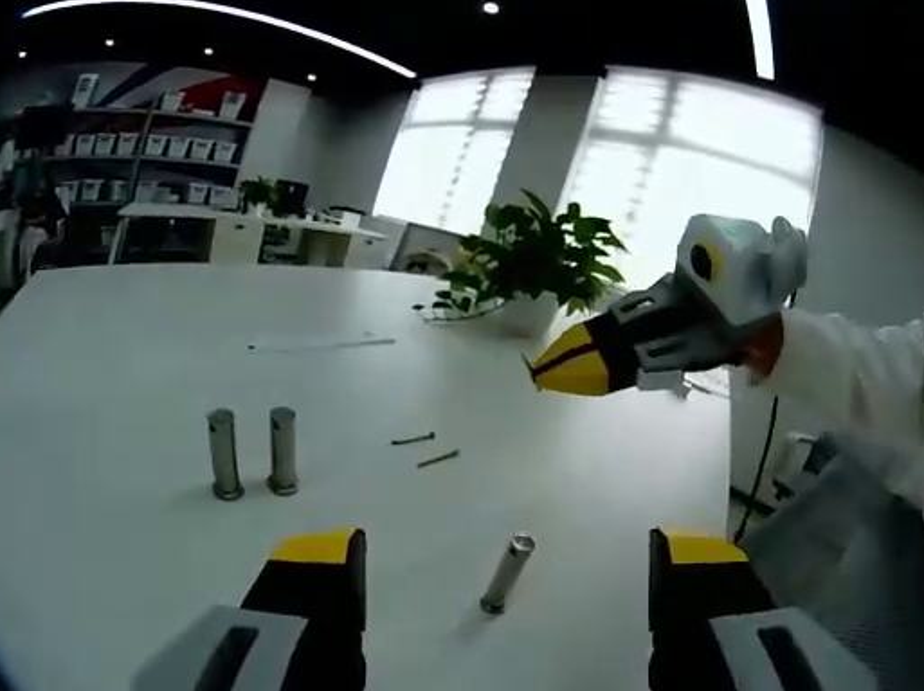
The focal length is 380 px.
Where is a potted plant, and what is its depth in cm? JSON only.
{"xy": [541, 261], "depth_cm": 90.5}
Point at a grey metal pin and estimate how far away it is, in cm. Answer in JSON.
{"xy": [281, 481], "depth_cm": 24.3}
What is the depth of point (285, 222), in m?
2.585
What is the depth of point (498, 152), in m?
3.046
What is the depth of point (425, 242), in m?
2.161
